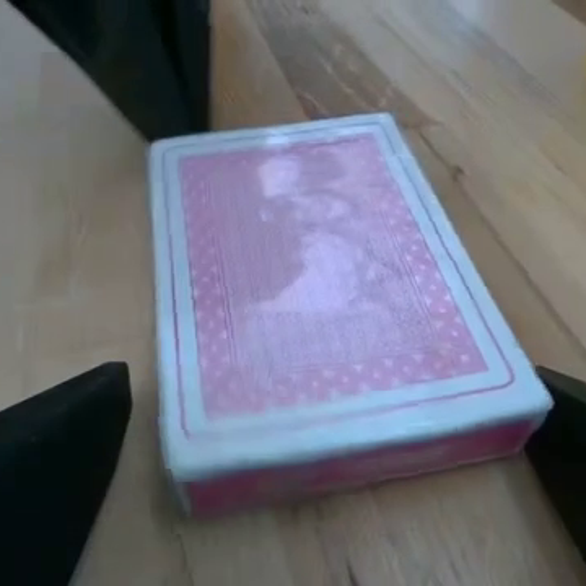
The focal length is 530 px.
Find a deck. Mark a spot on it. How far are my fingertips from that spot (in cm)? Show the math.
Where the fingertips would meet: pixel (327, 384), depth ≈ 10.9 cm
Deck: pixel (324, 310), depth ≈ 10.0 cm
Ahead = object depth - fingertip depth = 10.0 - 10.9 = -0.9 cm
Right of the fingertips ≈ -0.1 cm
Down from the fingertips ≈ -1.6 cm
Straight-line distance = √(ahead² + right² + down²) = √((-0.9)² + (-0.1)² + (-1.6)²) = 1.8 cm
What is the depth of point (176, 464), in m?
0.082
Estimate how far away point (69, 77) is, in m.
0.190
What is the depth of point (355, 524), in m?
0.094
